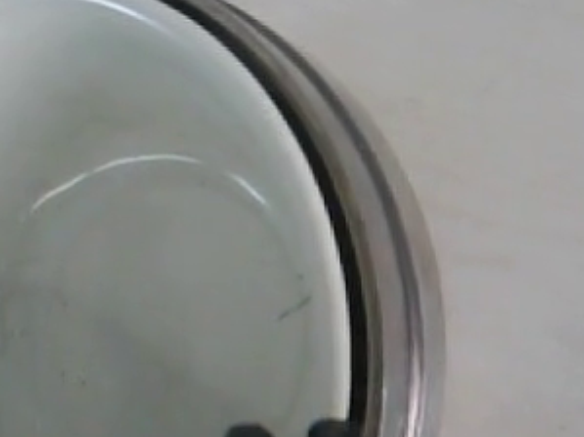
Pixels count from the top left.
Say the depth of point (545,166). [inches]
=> 9
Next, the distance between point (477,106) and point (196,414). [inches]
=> 4
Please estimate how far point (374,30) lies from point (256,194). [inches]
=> 2
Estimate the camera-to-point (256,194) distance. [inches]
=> 9
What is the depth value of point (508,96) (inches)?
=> 9
